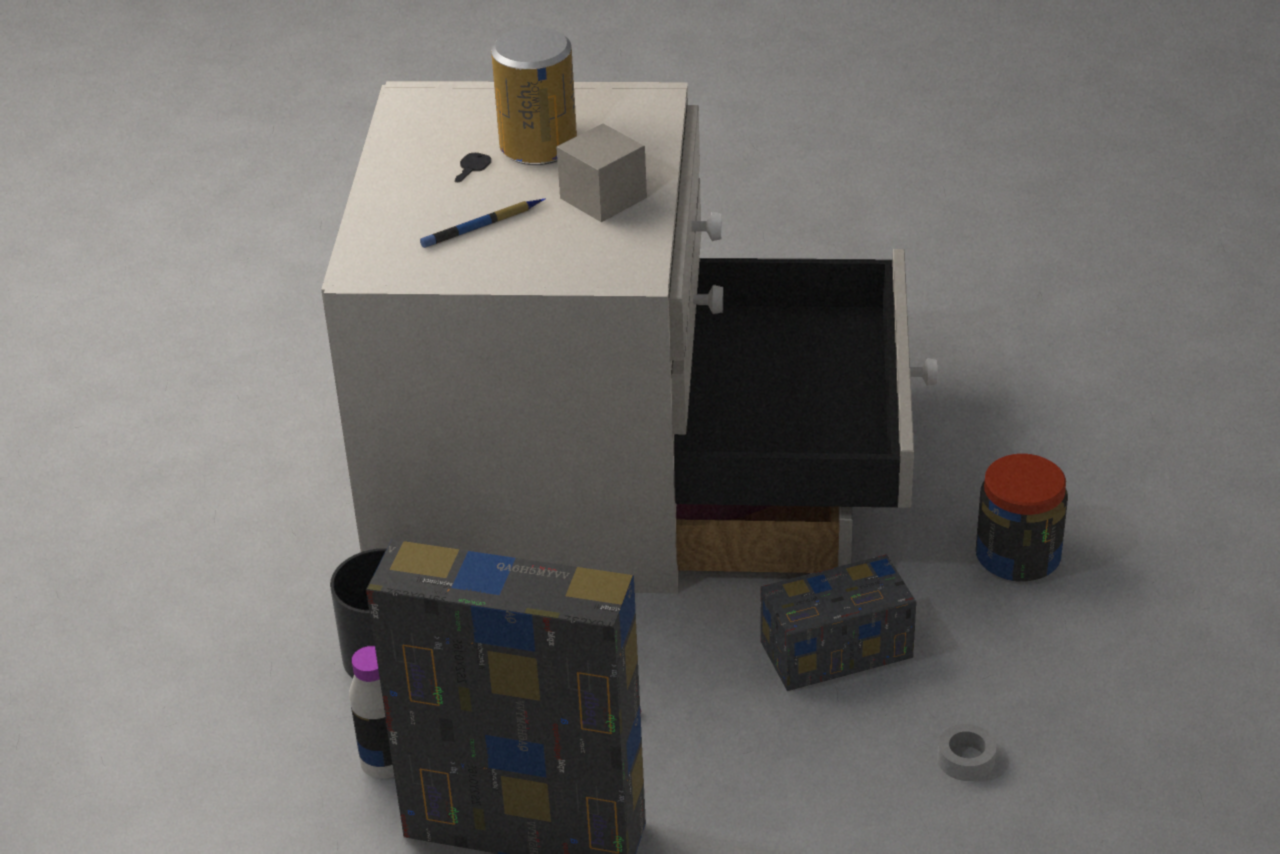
### Does the block at pixel (602, 172) lie beyond 300 cm of the camera? (Y/N)
N

### Does pixel (562, 711) lie beyond 300 cm of the camera? (Y/N)
N

### Does the bottle at pixel (370, 715) lie beyond 280 cm of the camera? (Y/N)
N

### Does the box at pixel (837, 622) lie beyond 400 cm of the camera? (Y/N)
N

### Does pixel (710, 244) lie beyond 400 cm of the camera? (Y/N)
N

### Does pixel (713, 265) lie beyond 500 cm of the camera? (Y/N)
N

### Can you estimate how far the bottle at pixel (370, 715) is from pixel (713, 265)?
64 cm

